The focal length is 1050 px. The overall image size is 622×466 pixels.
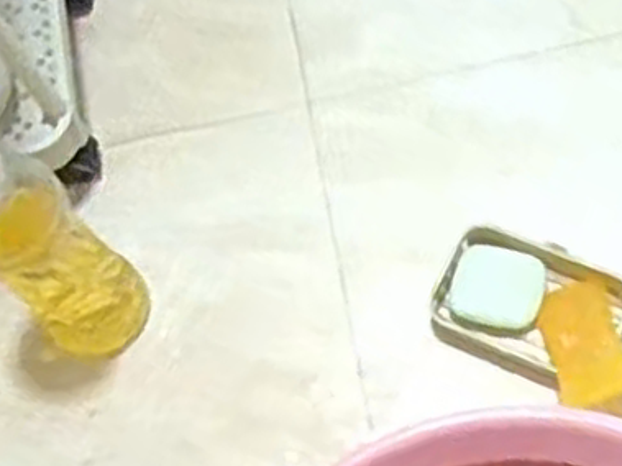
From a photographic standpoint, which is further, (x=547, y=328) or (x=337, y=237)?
(x=337, y=237)

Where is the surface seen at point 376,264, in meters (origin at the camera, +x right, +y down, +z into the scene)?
(0.048, 0.023, 0.768)

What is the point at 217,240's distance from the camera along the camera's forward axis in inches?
31.34

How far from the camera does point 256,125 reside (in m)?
0.833

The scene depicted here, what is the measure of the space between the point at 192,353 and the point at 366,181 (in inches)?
7.01

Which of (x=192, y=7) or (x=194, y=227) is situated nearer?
(x=194, y=227)

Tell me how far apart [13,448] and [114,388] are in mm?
74

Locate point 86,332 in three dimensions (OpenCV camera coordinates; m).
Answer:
(-0.151, 0.068, 0.756)

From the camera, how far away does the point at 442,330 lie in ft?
2.369

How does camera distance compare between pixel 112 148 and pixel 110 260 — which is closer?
pixel 110 260

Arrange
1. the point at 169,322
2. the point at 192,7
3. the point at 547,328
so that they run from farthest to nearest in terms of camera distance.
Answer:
the point at 192,7, the point at 169,322, the point at 547,328

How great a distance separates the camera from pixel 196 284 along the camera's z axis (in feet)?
2.567

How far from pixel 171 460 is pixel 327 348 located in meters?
0.127

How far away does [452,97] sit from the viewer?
2.667 feet

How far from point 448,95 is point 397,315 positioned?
185 mm

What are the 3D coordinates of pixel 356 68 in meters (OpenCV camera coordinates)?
(0.037, -0.131, 0.838)

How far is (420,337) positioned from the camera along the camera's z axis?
2.398 feet

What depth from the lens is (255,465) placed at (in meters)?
0.721

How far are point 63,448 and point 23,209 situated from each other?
178mm

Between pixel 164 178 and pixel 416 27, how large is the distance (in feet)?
0.757

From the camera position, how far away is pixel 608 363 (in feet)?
2.191

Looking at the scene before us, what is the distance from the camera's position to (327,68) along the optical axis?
0.840m

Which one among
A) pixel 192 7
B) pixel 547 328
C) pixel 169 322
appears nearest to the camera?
pixel 547 328
